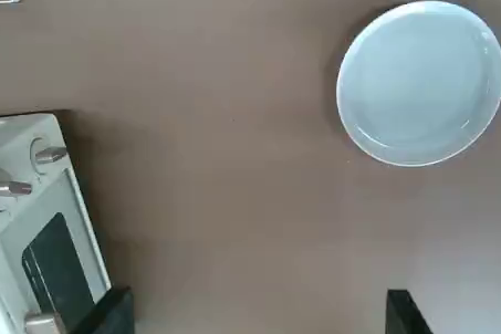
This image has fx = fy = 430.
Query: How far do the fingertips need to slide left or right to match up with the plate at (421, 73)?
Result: The sideways correction needed to align the end effector with the plate at (421, 73) is 15.5 cm to the right.
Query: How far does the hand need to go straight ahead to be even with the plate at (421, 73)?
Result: The approach depth from the fingertips to the plate at (421, 73) is about 34.1 cm.
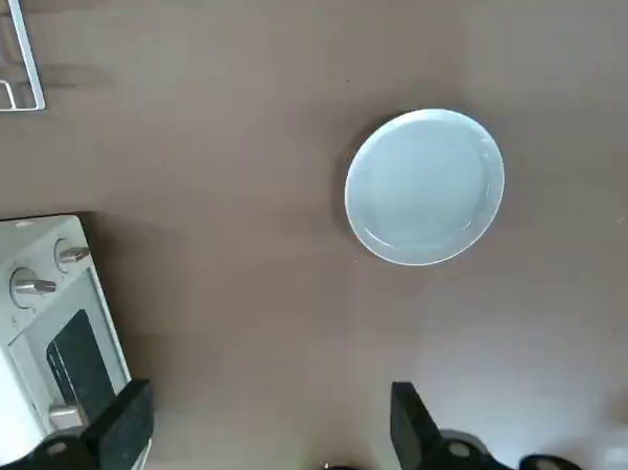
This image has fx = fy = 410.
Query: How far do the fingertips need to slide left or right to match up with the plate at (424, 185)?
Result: The sideways correction needed to align the end effector with the plate at (424, 185) is 15.6 cm to the right.
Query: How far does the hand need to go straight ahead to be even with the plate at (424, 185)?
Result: The approach depth from the fingertips to the plate at (424, 185) is about 34.3 cm.
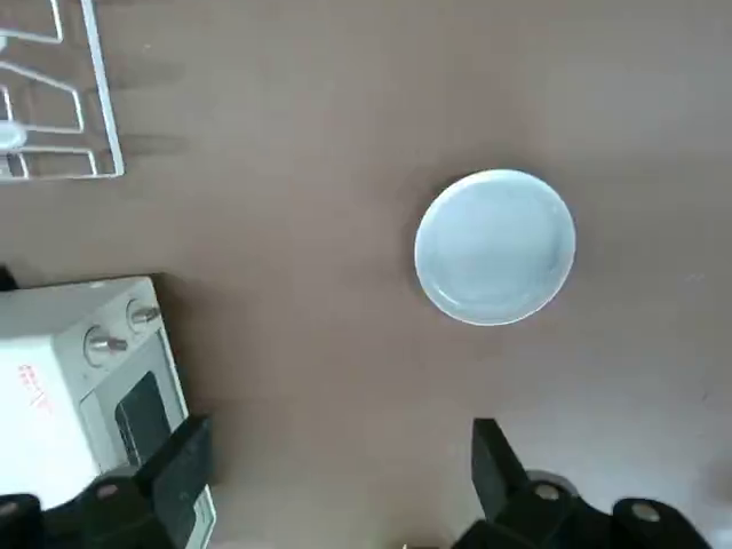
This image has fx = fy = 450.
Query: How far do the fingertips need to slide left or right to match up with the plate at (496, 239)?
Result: The sideways correction needed to align the end effector with the plate at (496, 239) is 15.4 cm to the right.
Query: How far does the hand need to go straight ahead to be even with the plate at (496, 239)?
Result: The approach depth from the fingertips to the plate at (496, 239) is about 38.0 cm.
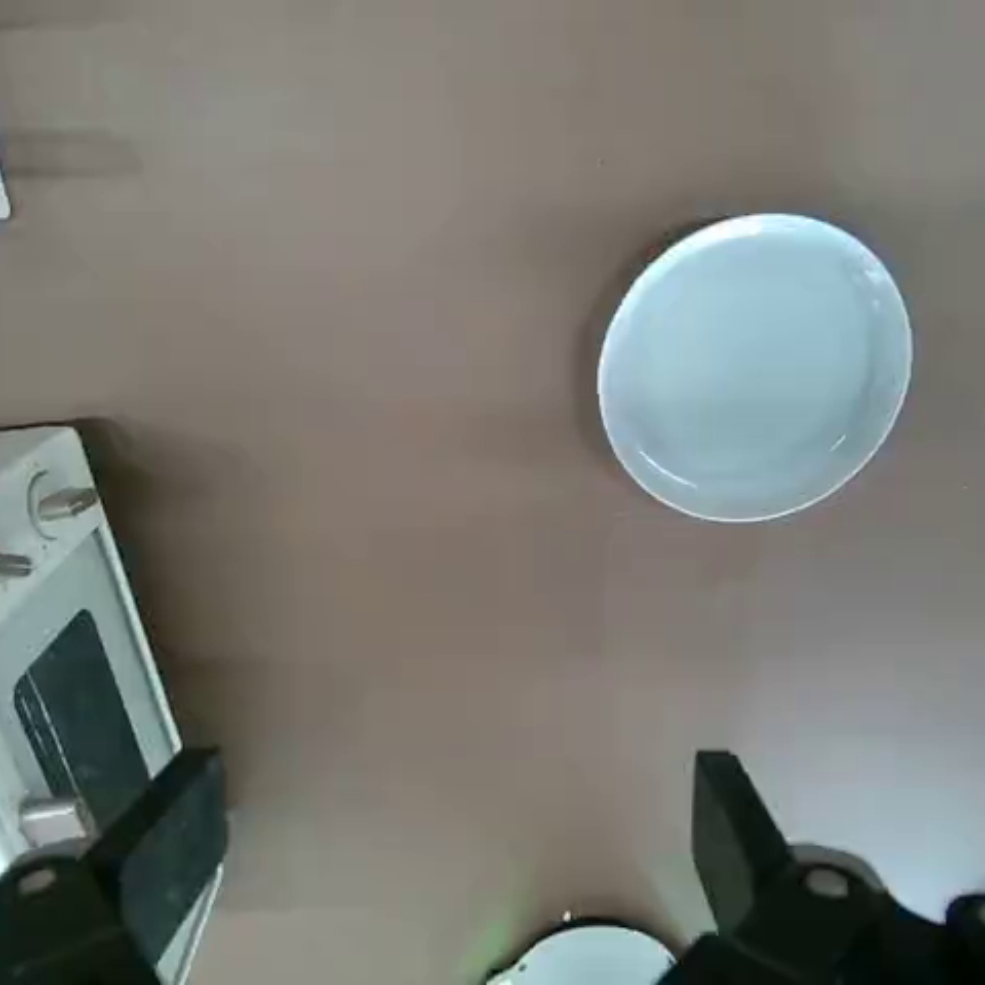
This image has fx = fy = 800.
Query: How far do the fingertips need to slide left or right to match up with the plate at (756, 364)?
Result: The sideways correction needed to align the end effector with the plate at (756, 364) is 15.4 cm to the right.
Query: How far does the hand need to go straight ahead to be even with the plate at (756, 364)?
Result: The approach depth from the fingertips to the plate at (756, 364) is about 34.3 cm.
